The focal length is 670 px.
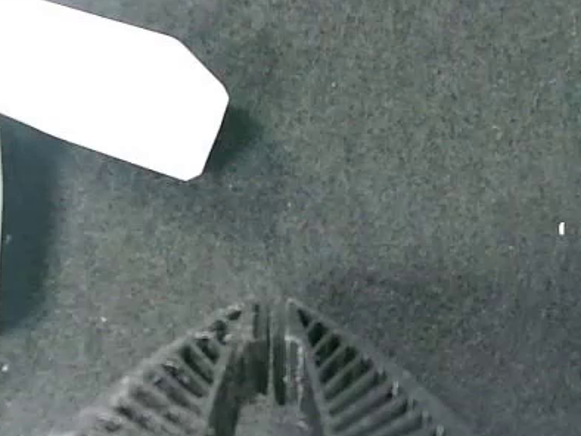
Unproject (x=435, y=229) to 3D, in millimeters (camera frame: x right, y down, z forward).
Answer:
(34, 3, 153)

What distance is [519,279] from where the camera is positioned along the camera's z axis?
0.152m

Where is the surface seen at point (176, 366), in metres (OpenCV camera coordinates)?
(-0.019, 0.024, 0.109)

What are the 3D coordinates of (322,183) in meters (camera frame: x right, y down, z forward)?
(0.007, -0.008, 0.156)

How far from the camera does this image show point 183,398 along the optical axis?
0.103 meters

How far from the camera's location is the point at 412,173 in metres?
0.154

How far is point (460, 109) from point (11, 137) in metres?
0.106

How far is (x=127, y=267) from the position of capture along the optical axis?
16.0 cm

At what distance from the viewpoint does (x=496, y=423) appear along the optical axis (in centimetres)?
15.2

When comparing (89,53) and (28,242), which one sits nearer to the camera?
(89,53)

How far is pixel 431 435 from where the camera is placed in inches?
3.70

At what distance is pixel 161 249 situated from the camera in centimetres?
15.9

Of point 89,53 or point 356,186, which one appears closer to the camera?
point 89,53

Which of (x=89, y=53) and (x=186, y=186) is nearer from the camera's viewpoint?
(x=89, y=53)

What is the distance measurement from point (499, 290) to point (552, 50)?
0.185ft

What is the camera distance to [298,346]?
12.2cm

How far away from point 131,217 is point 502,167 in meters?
0.087

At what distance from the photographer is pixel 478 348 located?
0.152m

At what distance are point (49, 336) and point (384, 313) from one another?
0.079 metres

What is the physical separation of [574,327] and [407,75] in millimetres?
69

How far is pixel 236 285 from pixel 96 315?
0.034 metres
